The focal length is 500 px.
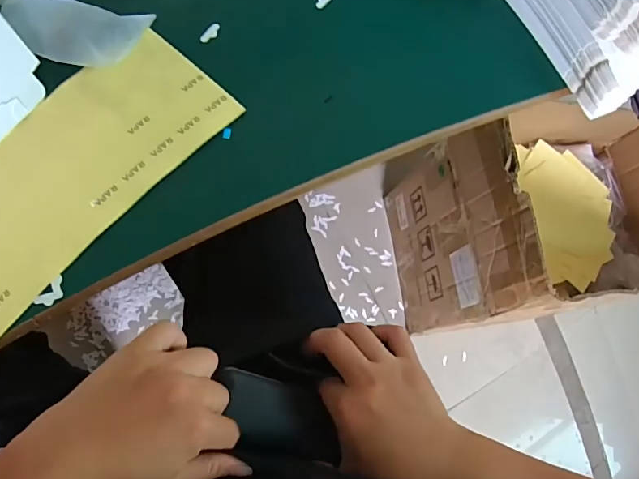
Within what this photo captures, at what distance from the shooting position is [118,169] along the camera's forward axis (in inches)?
13.08

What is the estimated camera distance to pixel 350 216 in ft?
3.846

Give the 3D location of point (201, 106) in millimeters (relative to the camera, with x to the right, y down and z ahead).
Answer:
(-85, -102, 358)

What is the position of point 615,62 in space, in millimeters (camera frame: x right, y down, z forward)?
(279, -181, 390)

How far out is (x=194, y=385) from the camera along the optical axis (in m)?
0.282

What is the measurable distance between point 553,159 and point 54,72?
880 millimetres

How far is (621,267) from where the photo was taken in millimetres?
862

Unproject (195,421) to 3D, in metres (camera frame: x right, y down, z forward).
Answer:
(-0.069, 0.101, 0.259)

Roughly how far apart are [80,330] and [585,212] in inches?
42.00

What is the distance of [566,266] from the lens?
2.974ft

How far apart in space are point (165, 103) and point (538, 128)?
0.811 metres

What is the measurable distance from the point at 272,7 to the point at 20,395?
0.527m

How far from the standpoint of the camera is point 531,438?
1122 mm

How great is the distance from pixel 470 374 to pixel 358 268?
0.378m

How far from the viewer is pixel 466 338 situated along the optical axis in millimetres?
1141

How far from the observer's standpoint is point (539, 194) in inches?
36.78

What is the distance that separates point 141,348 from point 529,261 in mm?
560

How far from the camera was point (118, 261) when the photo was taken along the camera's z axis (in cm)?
31.9
